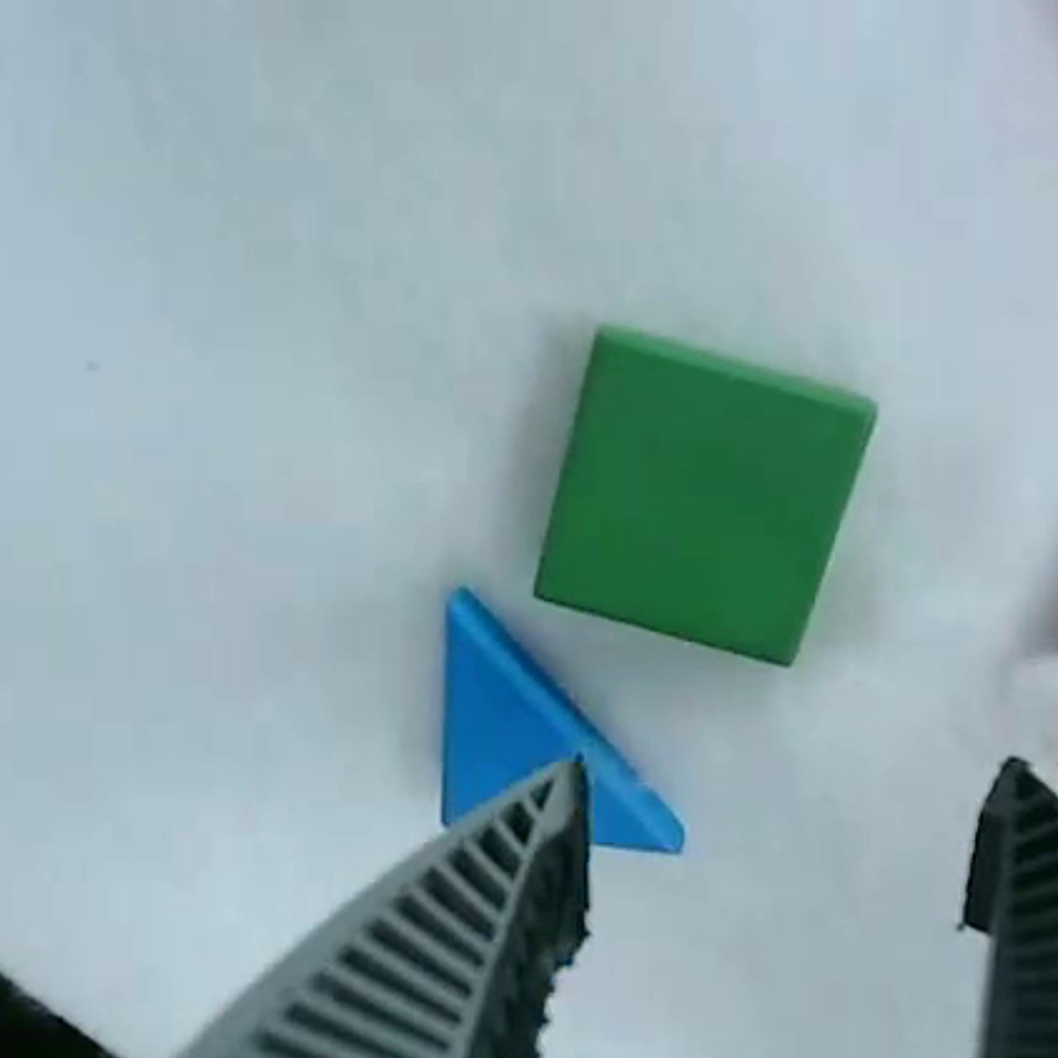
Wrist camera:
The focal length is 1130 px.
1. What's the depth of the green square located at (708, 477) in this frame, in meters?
0.140
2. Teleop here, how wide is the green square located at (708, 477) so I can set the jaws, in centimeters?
3.5
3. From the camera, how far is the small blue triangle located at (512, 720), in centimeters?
15.3
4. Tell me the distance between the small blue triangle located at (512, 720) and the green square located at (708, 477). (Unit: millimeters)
43
